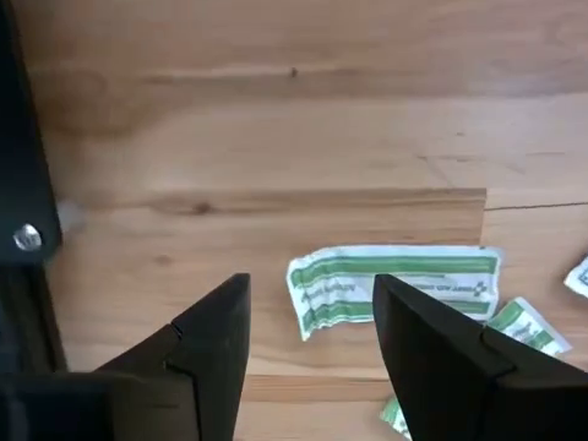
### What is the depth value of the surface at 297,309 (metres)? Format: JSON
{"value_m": 0.166}

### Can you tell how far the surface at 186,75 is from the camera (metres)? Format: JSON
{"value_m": 0.138}

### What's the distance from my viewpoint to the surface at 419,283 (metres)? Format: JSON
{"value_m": 0.166}

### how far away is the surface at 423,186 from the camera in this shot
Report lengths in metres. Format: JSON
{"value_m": 0.151}

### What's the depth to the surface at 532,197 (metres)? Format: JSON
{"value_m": 0.152}

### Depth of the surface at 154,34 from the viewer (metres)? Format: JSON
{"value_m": 0.134}

